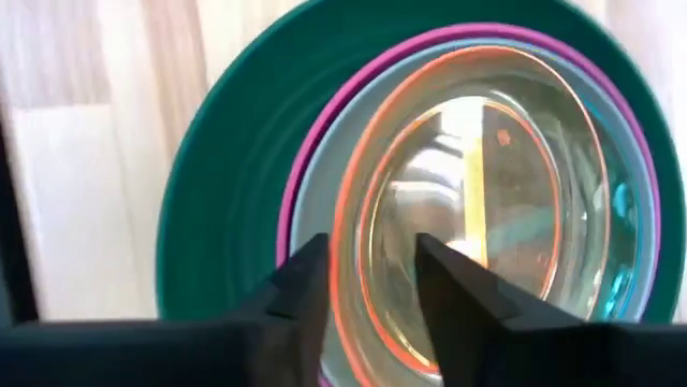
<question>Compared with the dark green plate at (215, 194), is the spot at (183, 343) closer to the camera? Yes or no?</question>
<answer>Yes</answer>
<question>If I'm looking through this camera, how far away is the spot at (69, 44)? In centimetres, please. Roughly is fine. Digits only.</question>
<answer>16</answer>
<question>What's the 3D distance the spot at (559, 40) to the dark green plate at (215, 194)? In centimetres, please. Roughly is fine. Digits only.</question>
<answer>17</answer>
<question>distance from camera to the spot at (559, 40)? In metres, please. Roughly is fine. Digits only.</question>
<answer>0.16</answer>
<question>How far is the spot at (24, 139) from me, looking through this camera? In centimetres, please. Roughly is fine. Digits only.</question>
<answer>16</answer>
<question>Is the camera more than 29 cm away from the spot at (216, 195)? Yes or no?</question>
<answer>No</answer>
